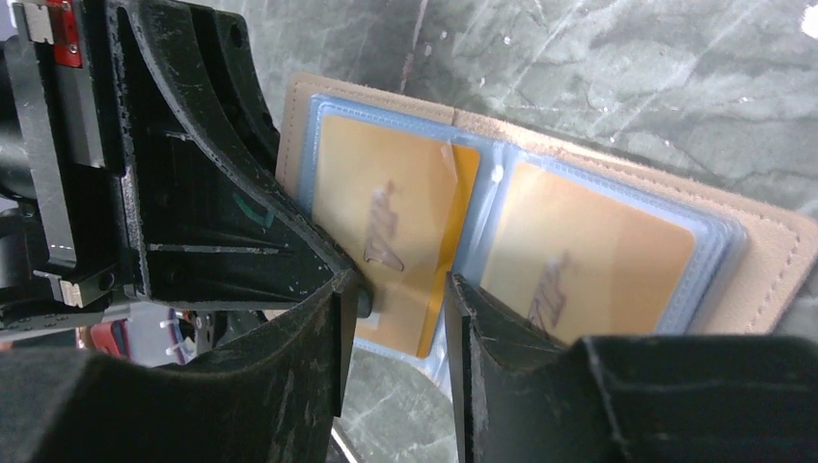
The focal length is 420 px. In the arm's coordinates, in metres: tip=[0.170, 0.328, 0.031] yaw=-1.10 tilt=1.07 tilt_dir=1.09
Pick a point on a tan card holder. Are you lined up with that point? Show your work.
Tan card holder: pixel (782, 231)
Spot straight below the gripper: (412, 279)
Offset right in the image ≈ 0.101 m
Offset up in the image ≈ 0.022 m
Image right, in the arm's axes = (cos(yaw), sin(yaw)) = (cos(-1.10), sin(-1.10)) = (0.454, -0.891)
Image up, in the arm's axes = (-sin(yaw), cos(yaw)) = (0.891, 0.454)
Move = offset right · image right + offset up · image up = 0.101 · (0.454, -0.891) + 0.022 · (0.891, 0.454) = (0.065, -0.080) m
New position = tip + move = (0.170, 0.328) + (0.065, -0.080) = (0.235, 0.248) m
Distance to move = √(0.065² + (-0.080)²) = 0.103 m
Lined up (within 0.02 m)? 0.103 ≥ 0.02, so no
